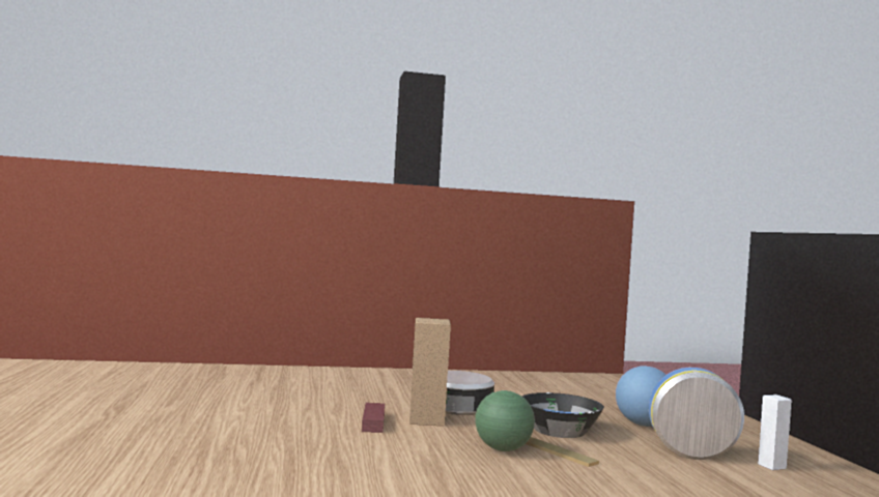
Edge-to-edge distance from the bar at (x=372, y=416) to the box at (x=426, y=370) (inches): 1
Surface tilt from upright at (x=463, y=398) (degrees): 0
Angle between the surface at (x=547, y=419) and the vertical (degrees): 30
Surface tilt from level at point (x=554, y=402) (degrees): 61
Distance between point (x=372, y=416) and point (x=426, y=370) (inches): 3
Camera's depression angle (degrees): 1
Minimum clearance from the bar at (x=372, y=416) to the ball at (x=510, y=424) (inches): 4
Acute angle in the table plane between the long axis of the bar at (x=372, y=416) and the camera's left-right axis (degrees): 87
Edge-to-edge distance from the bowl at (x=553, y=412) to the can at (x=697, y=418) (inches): 2
